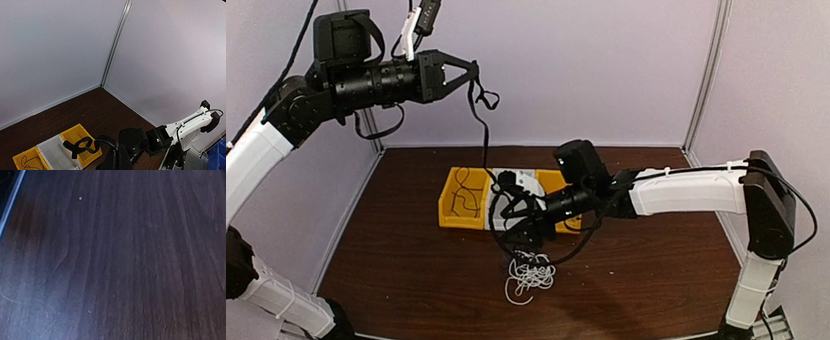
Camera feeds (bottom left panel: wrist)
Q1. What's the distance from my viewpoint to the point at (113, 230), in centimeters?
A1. I'd estimate 36.2 cm.

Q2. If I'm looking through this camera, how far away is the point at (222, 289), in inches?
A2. It's roughly 11.7 in from the lens.

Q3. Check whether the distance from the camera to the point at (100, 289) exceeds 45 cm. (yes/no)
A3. no

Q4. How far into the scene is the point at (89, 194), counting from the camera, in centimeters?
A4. Roughly 40.7 cm.

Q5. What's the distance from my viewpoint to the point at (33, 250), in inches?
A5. It's about 14.1 in away.

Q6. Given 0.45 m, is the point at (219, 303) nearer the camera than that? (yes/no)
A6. yes

